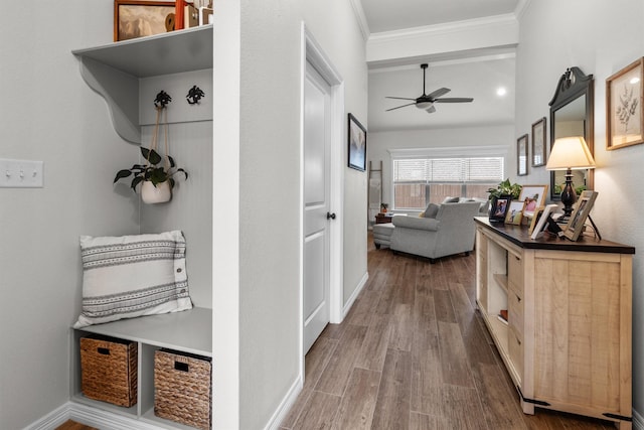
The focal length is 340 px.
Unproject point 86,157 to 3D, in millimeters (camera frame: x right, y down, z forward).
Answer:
(-1067, -259, 1518)

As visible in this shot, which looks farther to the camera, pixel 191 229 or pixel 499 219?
pixel 499 219

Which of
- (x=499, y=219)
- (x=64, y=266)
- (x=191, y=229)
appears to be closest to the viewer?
(x=64, y=266)

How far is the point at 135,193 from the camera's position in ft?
5.92

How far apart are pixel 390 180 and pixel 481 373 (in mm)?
7106

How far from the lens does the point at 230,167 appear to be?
1.15 m

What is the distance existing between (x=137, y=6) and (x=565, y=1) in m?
2.68

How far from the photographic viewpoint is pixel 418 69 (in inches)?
219

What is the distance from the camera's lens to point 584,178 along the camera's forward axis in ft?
6.75

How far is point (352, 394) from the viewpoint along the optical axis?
68.6 inches

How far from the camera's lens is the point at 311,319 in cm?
223

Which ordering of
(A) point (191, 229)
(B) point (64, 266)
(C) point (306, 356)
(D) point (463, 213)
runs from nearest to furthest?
1. (B) point (64, 266)
2. (A) point (191, 229)
3. (C) point (306, 356)
4. (D) point (463, 213)

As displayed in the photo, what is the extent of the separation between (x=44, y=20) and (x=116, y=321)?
1.28 metres

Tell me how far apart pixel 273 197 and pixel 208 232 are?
19.7 inches

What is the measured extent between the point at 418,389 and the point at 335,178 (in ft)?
4.97

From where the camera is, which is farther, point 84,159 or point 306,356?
point 306,356

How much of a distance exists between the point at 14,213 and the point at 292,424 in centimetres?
141

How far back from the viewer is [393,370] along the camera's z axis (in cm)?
198

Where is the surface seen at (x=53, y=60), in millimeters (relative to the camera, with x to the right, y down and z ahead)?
(-1083, -622, 1354)

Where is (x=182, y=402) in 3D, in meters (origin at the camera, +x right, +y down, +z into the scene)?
(-0.57, 0.76, 1.36)

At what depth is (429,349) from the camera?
223 centimetres

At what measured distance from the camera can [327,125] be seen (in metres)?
2.57
